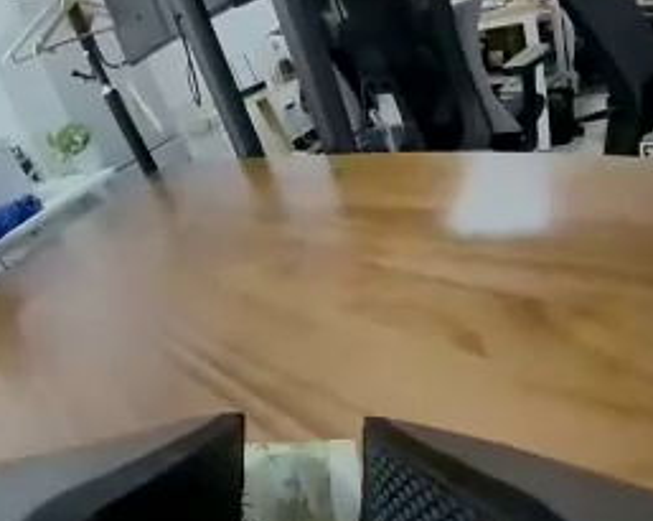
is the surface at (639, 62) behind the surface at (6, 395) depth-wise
yes
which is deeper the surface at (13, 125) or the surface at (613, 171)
the surface at (13, 125)
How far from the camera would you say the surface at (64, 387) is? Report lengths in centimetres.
25.8cm
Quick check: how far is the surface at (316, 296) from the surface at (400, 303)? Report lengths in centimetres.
6.0cm
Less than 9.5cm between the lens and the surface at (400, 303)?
no
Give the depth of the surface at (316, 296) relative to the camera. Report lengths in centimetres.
25.7cm
